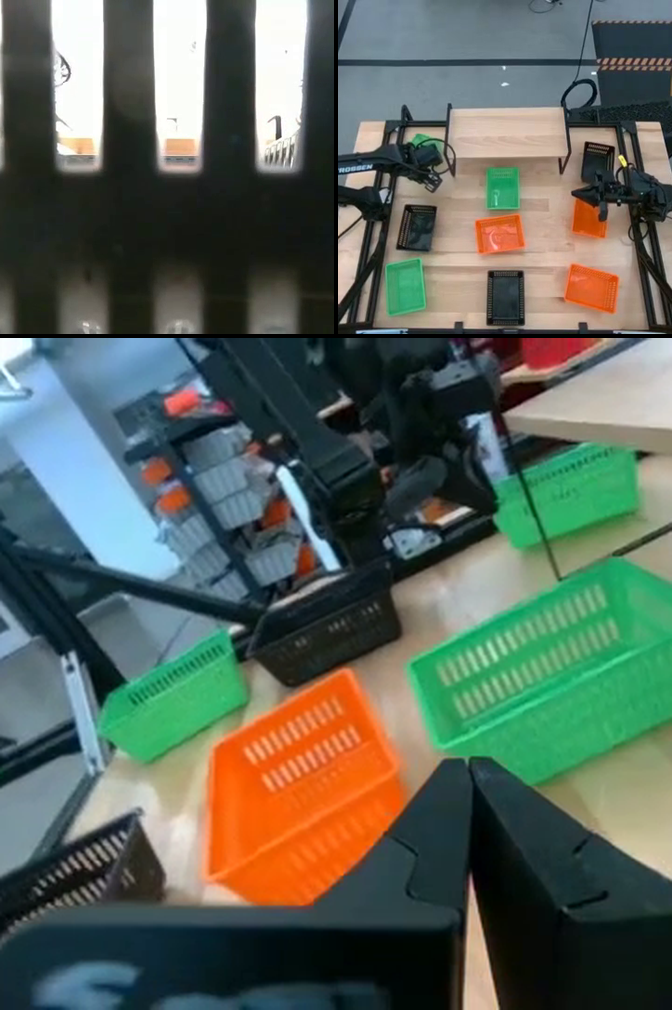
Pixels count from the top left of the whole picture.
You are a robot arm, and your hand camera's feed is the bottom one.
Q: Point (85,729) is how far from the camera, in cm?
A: It's 69.4 cm away.
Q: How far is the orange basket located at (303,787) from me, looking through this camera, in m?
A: About 0.424 m from the camera.
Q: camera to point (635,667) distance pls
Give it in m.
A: The depth is 0.275 m.
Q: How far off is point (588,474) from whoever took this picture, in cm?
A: Estimated at 53.0 cm.
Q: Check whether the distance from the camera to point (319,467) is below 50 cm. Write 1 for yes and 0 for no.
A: 0
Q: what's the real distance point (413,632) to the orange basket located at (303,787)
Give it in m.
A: It's about 0.203 m.
